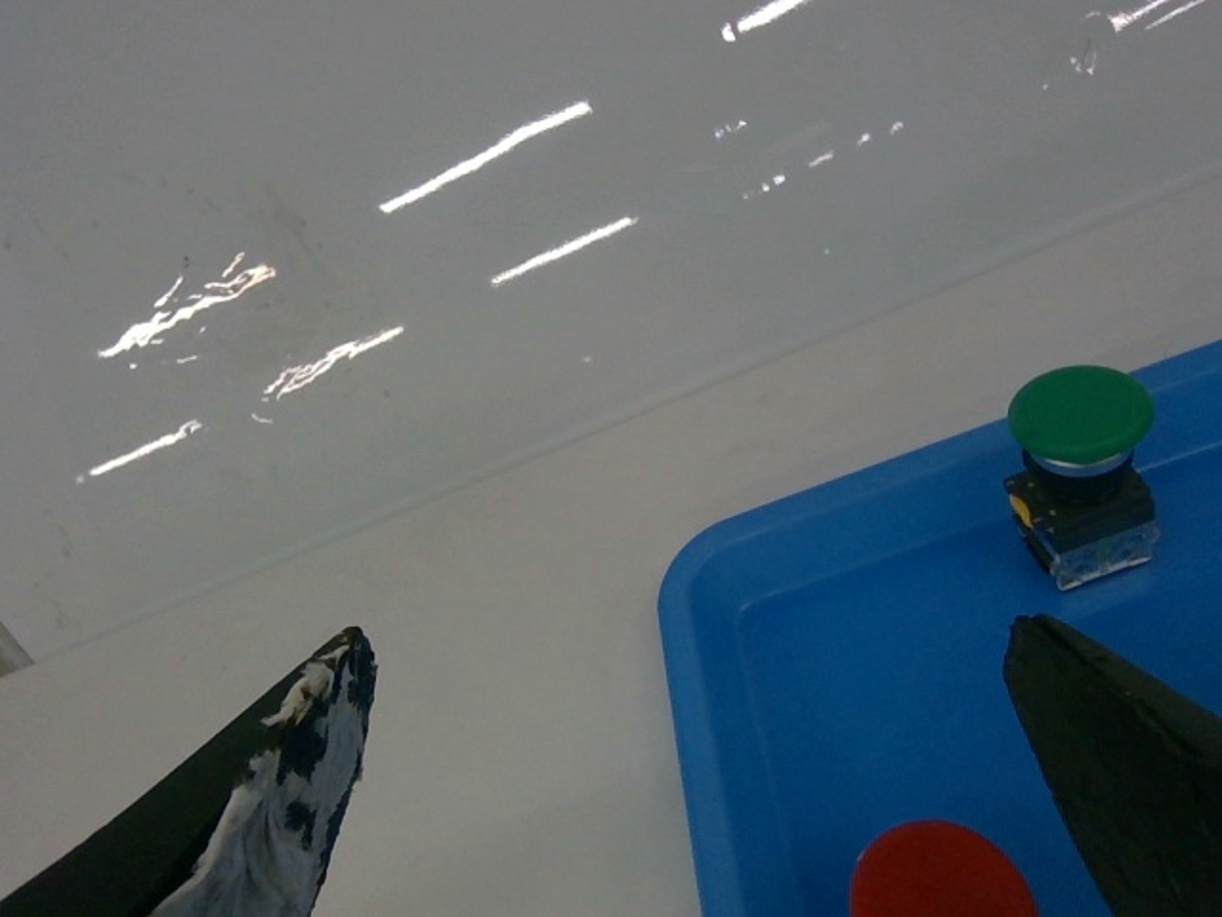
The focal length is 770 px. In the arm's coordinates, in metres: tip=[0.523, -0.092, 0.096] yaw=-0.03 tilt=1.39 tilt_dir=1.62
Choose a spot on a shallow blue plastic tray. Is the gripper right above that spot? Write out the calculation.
Shallow blue plastic tray: at (837, 616)
Spot straight below the gripper: (865, 901)
Gap right in the image ≈ 0.003 m
Gap up in the image ≈ 0.125 m
Image right, in the arm's axes = (cos(yaw), sin(yaw)) = (cos(-0.03), sin(-0.03)) = (1.000, -0.030)
Image up, in the arm's axes = (-sin(yaw), cos(yaw)) = (0.030, 1.000)
Move = gap right × image right + gap up × image up = 0.003 × (1.000, -0.030) + 0.125 × (0.030, 1.000) = (0.007, 0.125) m
New position = tip + move = (0.523, -0.092) + (0.007, 0.125) = (0.530, 0.033) m
Distance to move = √(0.007² + 0.125²) = 0.125 m
Lined up (within 0.02 m)? 0.125 ≥ 0.02, so no
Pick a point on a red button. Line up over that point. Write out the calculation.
Red button: at (927, 868)
Spot straight below the gripper: (865, 901)
Gap right in the image ≈ 0.015 m
Gap up in the image ≈ 0.004 m
Image right, in the arm's axes = (cos(yaw), sin(yaw)) = (cos(-0.03), sin(-0.03)) = (1.000, -0.030)
Image up, in the arm's axes = (-sin(yaw), cos(yaw)) = (0.030, 1.000)
Move = gap right × image right + gap up × image up = 0.015 × (1.000, -0.030) + 0.004 × (0.030, 1.000) = (0.015, 0.004) m
New position = tip + move = (0.523, -0.092) + (0.015, 0.004) = (0.538, -0.088) m
Distance to move = √(0.015² + 0.004²) = 0.016 m
Already lined up (within 0.02 m)? 0.016 < 0.02, so yes
